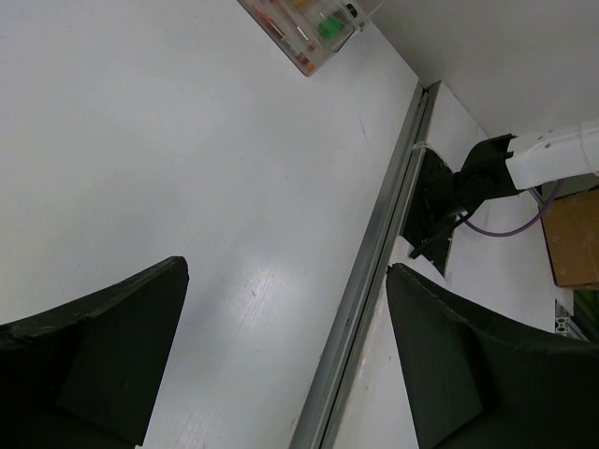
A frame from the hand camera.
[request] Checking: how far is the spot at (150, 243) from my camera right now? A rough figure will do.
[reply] 13 inches
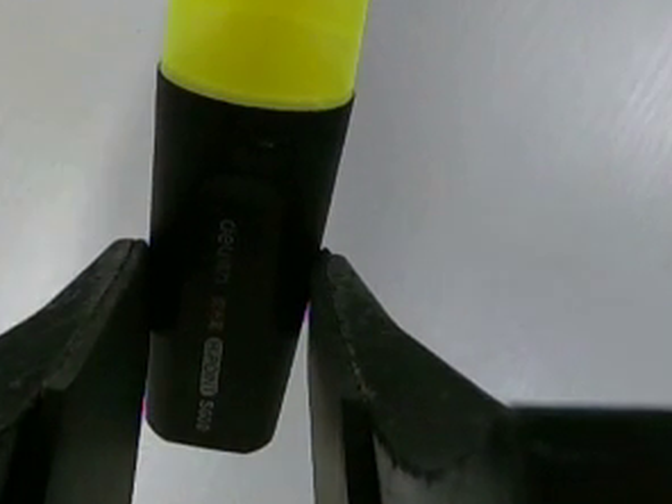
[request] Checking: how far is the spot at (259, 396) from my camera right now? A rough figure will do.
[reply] 3 inches
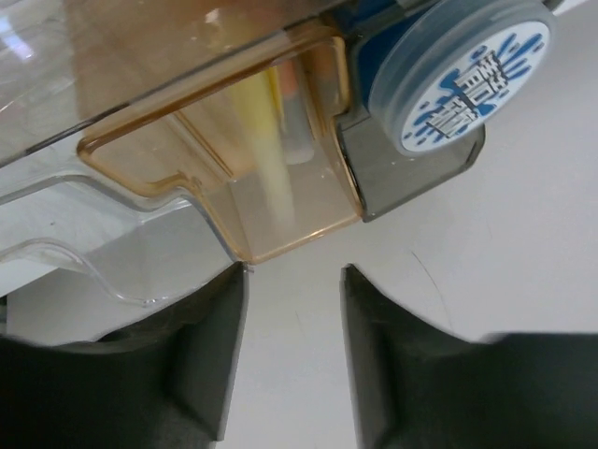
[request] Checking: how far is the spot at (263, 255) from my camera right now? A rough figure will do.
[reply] 9 inches
